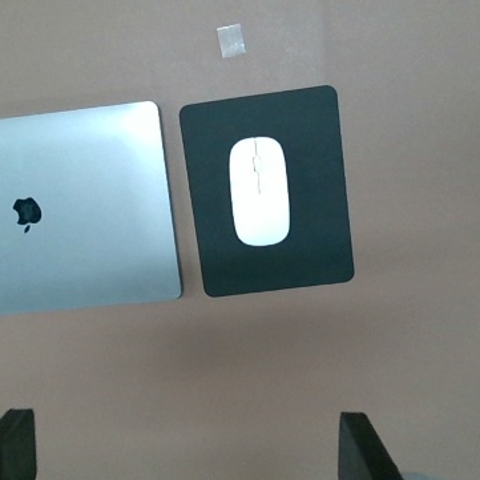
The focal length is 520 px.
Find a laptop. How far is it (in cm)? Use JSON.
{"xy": [32, 213], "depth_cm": 55.4}
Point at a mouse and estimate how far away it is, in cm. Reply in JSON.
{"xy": [257, 157], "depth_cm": 54.0}
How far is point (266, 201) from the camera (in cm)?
54.8
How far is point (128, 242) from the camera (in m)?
0.56
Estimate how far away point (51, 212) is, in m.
0.55
